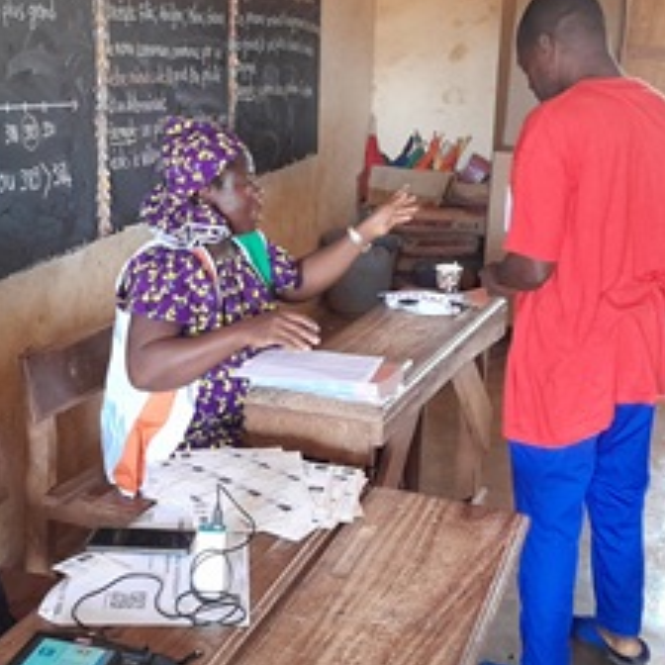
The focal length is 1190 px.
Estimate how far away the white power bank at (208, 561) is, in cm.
179.9
